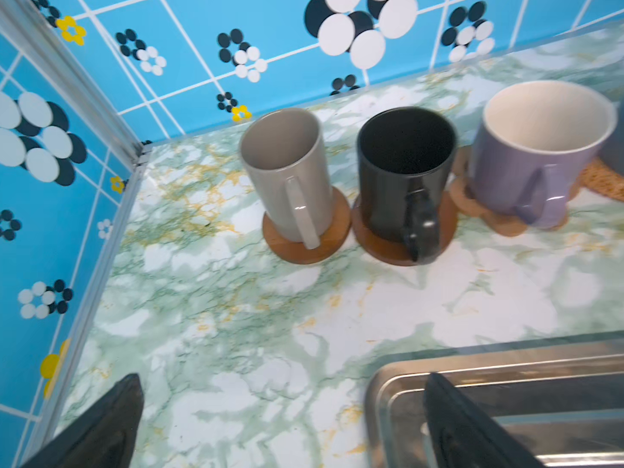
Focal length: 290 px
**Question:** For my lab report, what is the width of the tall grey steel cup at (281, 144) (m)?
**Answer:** ~0.070m

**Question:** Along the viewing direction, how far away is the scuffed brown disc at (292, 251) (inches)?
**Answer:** ~13.1in

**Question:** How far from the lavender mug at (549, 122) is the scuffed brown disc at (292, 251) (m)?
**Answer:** ~0.273m

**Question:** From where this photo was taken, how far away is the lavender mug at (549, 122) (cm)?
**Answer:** ~27.0cm

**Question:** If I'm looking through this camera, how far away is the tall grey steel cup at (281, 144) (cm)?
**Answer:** ~30.6cm

